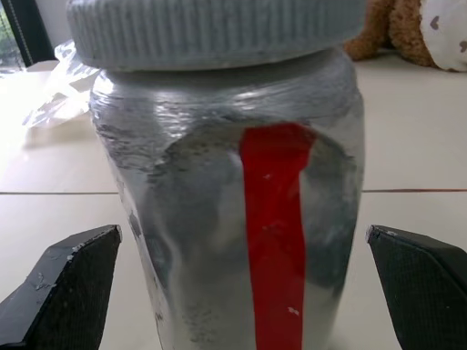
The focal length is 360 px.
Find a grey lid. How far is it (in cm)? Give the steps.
Position in the image: (123, 30)
Opposite edges: (72, 31), (359, 31)
Span in the image = 359 - 72 = 287 px
Real span ≈ 4.8 cm
Distance from the camera = focal length × real span / span in the image = 360 × 4.8 / 287 = 6.0 cm
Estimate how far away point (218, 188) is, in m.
0.063
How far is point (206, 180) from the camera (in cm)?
6.3
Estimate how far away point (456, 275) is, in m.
0.067
